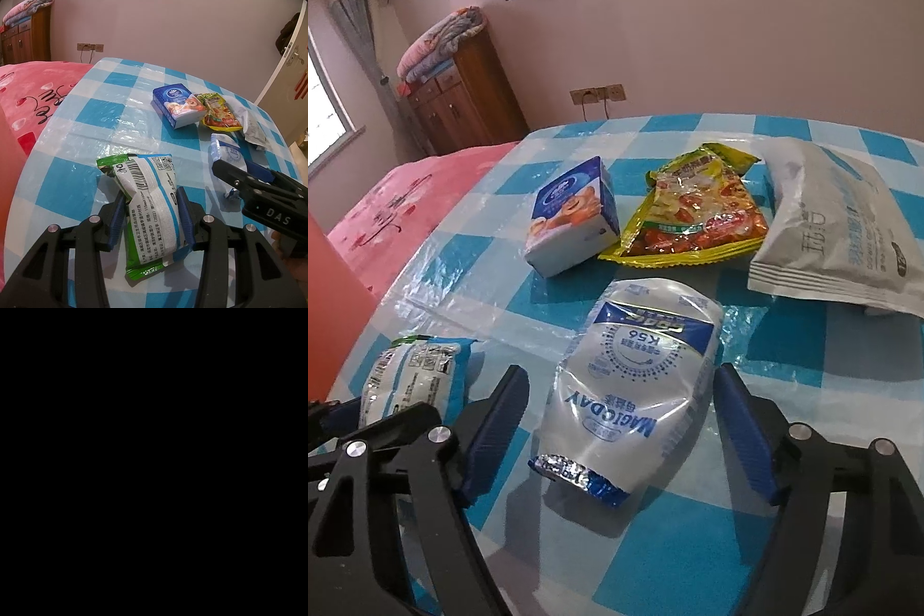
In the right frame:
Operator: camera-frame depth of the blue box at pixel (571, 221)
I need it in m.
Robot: 0.158 metres
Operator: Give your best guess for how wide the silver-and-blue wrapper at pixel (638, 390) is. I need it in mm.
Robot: 53 millimetres
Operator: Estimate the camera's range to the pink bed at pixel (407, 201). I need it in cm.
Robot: 72.9 centimetres
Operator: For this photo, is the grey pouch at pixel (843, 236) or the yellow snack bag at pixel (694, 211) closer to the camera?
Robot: the grey pouch
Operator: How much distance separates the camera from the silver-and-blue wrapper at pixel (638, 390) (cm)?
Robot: 10.5 centimetres
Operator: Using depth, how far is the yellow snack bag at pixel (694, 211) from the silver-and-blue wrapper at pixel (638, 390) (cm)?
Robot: 10.3 centimetres
